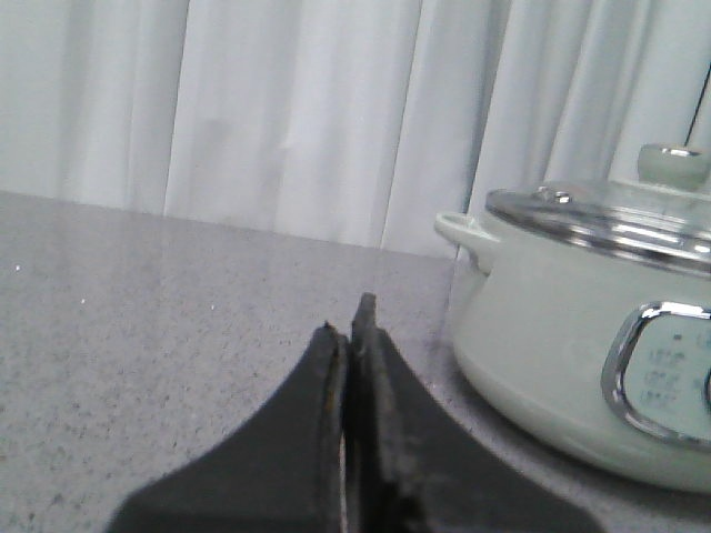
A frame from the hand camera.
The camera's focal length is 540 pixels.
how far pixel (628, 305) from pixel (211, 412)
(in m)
0.244 metres
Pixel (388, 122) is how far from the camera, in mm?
758 millimetres
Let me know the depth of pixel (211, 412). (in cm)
32.8 centimetres
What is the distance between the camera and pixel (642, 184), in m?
0.369 metres
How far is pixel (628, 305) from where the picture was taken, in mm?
295 millimetres
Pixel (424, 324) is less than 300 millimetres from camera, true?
No
